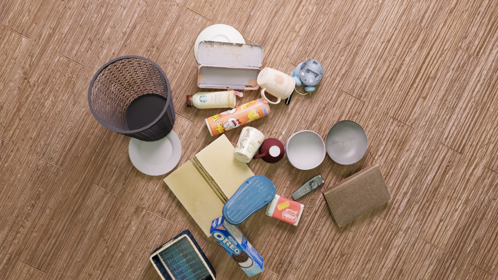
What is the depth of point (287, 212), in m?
1.195
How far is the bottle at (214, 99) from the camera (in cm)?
117.9
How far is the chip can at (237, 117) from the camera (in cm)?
118.8
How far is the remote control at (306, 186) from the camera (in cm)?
123.1
